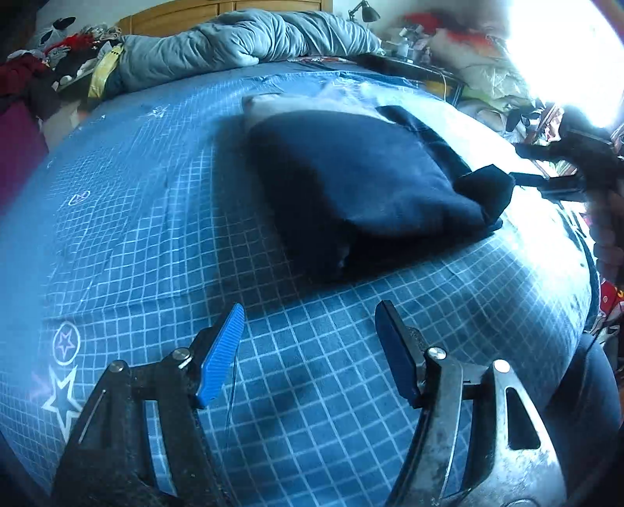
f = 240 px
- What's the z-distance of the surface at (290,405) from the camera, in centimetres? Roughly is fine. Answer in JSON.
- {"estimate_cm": 13}
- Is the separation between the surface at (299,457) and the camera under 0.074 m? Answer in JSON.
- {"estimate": false}
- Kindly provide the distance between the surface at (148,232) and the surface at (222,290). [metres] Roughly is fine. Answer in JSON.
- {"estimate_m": 0.12}
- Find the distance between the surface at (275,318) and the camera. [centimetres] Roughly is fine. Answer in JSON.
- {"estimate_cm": 17}
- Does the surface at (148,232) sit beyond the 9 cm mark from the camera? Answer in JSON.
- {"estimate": true}
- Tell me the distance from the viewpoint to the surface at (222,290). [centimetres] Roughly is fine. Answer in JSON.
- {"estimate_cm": 18}
